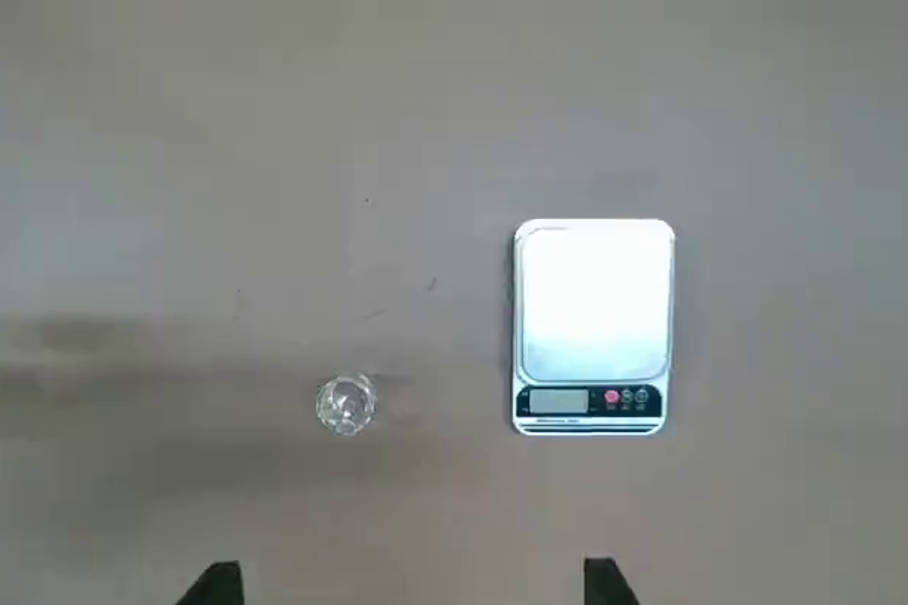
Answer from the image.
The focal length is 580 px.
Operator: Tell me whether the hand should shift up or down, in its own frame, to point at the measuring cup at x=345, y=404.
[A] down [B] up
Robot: [A]
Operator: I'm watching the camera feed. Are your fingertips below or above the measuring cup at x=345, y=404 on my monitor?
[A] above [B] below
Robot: [B]
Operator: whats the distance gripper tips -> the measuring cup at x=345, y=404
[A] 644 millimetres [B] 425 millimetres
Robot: [B]
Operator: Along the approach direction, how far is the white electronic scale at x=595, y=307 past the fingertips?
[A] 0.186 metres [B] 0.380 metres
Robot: [B]
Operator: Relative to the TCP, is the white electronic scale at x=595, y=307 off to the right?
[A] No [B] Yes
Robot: [B]
